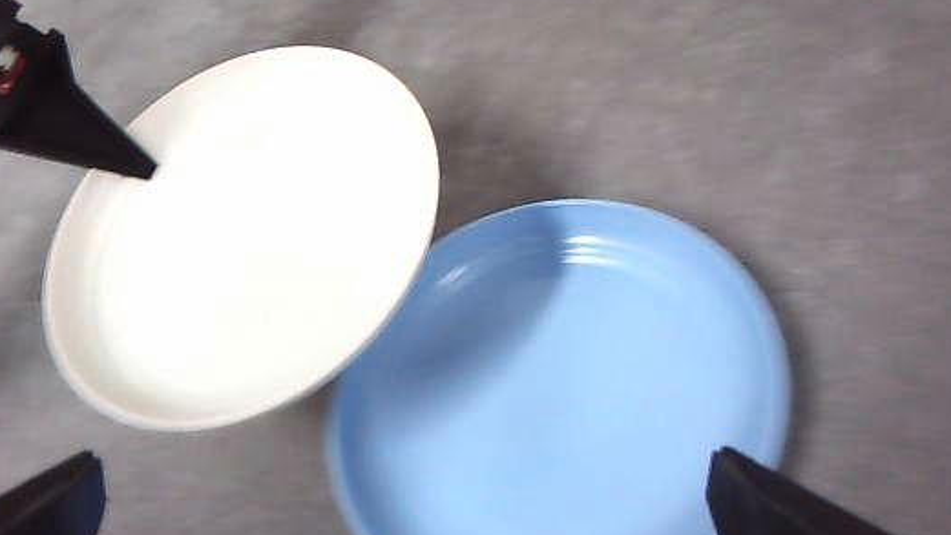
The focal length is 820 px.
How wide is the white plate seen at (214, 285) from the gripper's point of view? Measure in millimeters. 196 mm
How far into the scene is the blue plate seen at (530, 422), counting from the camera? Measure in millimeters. 375 mm
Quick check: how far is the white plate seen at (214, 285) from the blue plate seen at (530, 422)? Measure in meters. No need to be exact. 0.16 m
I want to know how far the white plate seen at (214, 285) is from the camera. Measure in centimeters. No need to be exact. 39 cm
